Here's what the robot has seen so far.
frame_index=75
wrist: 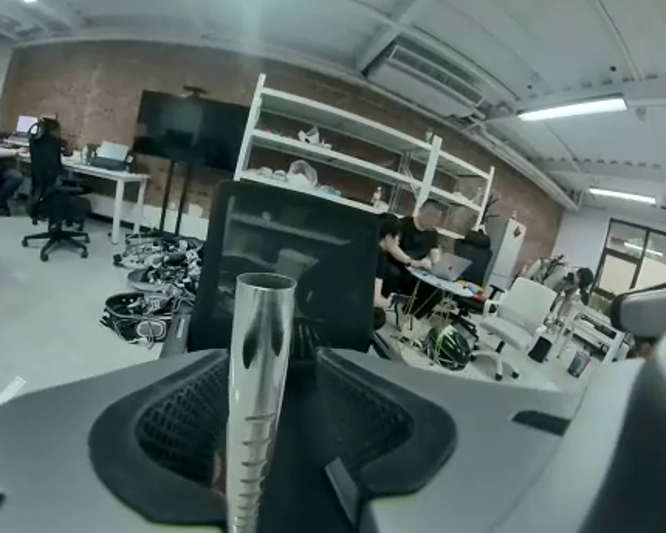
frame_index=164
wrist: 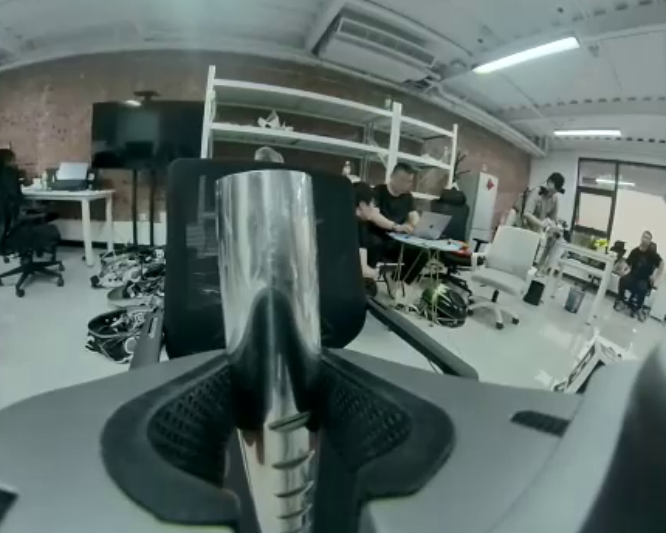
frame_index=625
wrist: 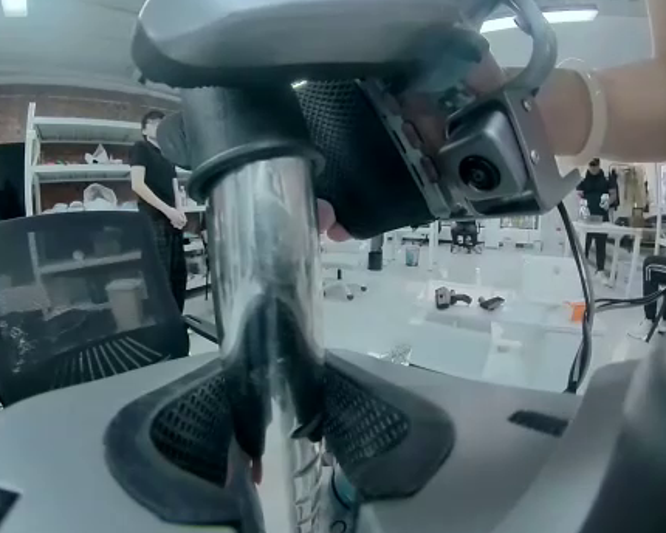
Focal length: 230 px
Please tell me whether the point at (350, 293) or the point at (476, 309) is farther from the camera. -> the point at (350, 293)
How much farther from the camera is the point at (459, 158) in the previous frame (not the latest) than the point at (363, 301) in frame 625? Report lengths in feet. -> 3.1 ft
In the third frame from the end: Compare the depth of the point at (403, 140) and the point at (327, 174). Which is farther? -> the point at (327, 174)
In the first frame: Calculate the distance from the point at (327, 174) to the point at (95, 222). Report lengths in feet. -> 10.8 ft
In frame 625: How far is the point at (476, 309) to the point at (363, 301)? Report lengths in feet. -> 4.7 ft
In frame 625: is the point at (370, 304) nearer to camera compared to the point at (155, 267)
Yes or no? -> no
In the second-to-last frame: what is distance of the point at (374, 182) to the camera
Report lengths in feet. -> 11.1 ft
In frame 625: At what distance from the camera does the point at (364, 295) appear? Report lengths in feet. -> 9.6 ft
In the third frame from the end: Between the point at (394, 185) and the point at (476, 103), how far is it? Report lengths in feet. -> 5.1 ft
